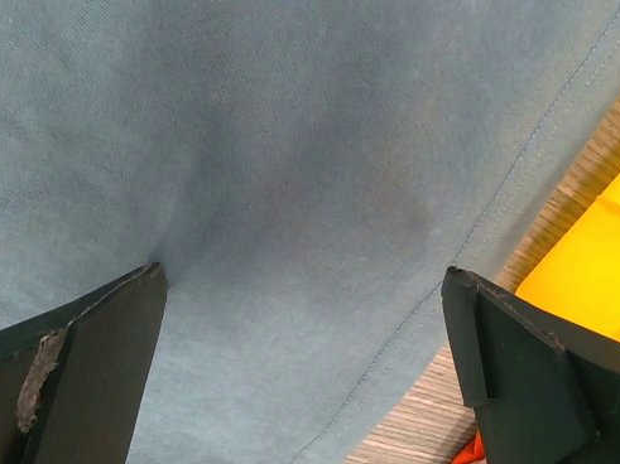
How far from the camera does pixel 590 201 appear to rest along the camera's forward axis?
186 millimetres

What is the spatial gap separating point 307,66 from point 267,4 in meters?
0.019

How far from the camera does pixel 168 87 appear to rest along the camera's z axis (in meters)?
0.130

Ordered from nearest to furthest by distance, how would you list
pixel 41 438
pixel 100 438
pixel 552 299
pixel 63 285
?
pixel 41 438 → pixel 100 438 → pixel 63 285 → pixel 552 299

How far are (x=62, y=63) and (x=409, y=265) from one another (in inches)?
4.91

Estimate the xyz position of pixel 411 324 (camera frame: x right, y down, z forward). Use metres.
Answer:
(0.039, 0.036, 0.191)

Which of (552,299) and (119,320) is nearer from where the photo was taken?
(119,320)

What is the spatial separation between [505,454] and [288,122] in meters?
0.100

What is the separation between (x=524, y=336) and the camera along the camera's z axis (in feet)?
0.316

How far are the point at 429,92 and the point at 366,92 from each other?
0.021 m

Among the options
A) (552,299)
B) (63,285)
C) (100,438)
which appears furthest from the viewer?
(552,299)

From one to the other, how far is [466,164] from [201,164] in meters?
0.087

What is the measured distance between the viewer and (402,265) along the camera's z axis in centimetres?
17.7

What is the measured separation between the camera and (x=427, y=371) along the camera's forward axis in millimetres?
205

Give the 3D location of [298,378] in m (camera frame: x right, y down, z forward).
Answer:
(-0.004, 0.056, 0.188)

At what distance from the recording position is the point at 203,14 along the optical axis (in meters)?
0.124

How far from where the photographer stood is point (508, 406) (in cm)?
10.5

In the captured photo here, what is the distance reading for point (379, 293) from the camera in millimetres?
180

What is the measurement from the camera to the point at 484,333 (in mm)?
119

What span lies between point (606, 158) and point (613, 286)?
0.052 m

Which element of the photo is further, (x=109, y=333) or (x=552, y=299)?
(x=552, y=299)

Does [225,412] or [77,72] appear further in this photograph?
[225,412]

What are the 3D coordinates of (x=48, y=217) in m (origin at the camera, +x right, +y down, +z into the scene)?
(-0.073, -0.004, 0.137)
